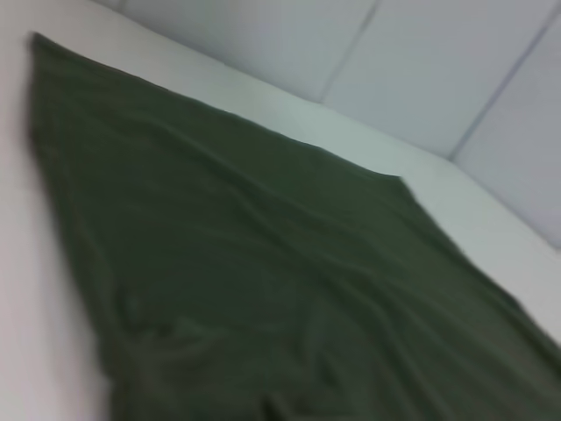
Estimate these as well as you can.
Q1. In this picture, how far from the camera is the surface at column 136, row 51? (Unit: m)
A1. ~0.707 m

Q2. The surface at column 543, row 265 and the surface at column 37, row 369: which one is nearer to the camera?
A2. the surface at column 37, row 369

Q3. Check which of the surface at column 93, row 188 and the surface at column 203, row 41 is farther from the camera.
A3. the surface at column 203, row 41

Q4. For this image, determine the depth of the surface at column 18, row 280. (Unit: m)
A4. ~0.259 m

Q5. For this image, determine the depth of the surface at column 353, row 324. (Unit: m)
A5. ~0.378 m

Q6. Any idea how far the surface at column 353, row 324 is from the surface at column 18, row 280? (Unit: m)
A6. ~0.220 m

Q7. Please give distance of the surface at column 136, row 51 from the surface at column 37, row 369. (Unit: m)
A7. ~0.566 m

